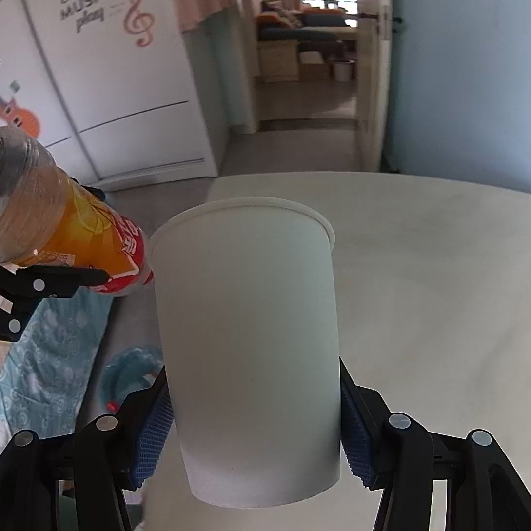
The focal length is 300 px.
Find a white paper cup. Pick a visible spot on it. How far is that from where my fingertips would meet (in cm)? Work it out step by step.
Where the fingertips would meet: at (255, 372), depth ≈ 12.9 cm
White paper cup: at (248, 339), depth ≈ 7.9 cm
Forward = object depth − fingertip depth = 7.9 − 12.9 = -5.0 cm
Right of the fingertips ≈ -0.2 cm
Down from the fingertips ≈ -2.3 cm
Straight-line distance = √(forward² + right² + down²) = √((-5.0)² + (-0.2)² + (-2.3)²) = 5.5 cm
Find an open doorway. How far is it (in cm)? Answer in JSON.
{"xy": [307, 46], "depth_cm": 236.7}
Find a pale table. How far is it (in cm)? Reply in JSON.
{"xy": [467, 314], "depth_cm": 25.0}
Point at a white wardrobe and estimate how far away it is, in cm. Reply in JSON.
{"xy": [102, 70], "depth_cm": 112.4}
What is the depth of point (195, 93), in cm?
127.2
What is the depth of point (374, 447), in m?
0.069
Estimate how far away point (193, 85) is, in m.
1.232
